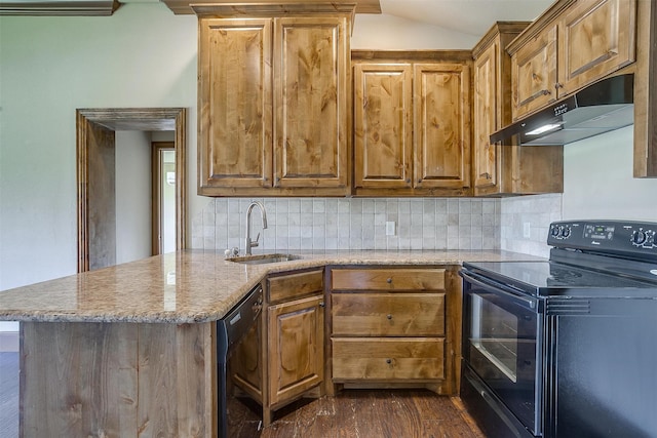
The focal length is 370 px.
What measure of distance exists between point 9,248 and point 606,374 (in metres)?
3.82

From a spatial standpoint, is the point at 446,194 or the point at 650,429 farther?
the point at 446,194

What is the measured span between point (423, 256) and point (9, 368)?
3.01 meters

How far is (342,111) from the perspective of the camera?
2.35 m

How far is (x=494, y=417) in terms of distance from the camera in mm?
1668

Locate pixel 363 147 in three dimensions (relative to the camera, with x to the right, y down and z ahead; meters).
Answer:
(0.24, -0.49, 2.51)

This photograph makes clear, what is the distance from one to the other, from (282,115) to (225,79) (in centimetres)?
44

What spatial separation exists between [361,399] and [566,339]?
1.29 metres

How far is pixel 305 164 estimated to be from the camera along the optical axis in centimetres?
237

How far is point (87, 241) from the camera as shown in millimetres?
2830

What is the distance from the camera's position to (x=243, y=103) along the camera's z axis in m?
2.36

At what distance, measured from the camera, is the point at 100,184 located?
2977 millimetres

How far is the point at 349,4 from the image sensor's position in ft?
7.54

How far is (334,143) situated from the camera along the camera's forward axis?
2357mm

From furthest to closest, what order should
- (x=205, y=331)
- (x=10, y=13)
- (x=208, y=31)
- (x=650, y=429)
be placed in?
(x=10, y=13) → (x=208, y=31) → (x=650, y=429) → (x=205, y=331)

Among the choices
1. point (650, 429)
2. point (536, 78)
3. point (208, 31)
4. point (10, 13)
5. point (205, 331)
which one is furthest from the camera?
point (10, 13)

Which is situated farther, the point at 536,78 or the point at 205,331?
the point at 536,78

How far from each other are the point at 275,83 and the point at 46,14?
2.01 meters

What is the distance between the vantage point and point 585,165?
1.94 m

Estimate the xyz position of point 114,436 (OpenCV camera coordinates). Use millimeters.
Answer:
(-591, 601, 1012)

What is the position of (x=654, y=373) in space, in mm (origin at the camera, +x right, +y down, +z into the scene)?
(1140, 542, 1280)

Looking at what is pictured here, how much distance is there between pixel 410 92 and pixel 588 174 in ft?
3.88
